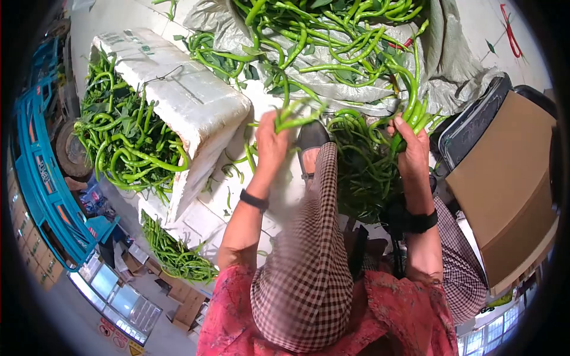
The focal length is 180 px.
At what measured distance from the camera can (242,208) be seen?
1.184 ft

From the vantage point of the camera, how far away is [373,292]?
0.543ft

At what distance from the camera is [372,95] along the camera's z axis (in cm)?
35.6

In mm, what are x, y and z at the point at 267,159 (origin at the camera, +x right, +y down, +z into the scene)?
(-38, -18, 371)

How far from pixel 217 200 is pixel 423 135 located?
756mm

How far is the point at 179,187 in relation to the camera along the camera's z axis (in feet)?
1.217

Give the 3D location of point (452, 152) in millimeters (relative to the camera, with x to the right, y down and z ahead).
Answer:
(407, -38, 303)

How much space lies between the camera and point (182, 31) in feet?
1.265

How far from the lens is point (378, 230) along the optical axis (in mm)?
622

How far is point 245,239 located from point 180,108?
0.941ft

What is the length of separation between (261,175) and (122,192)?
1852 mm

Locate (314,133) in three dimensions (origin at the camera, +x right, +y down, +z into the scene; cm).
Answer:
(7.1, -8.5, 44.4)

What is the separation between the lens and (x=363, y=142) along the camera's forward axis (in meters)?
0.445

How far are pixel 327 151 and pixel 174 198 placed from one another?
1.277 ft

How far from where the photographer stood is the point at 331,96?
38.8 cm

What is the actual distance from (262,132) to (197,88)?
7.43 inches

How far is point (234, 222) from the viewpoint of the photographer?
0.354 meters

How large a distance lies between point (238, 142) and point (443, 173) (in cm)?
67.5
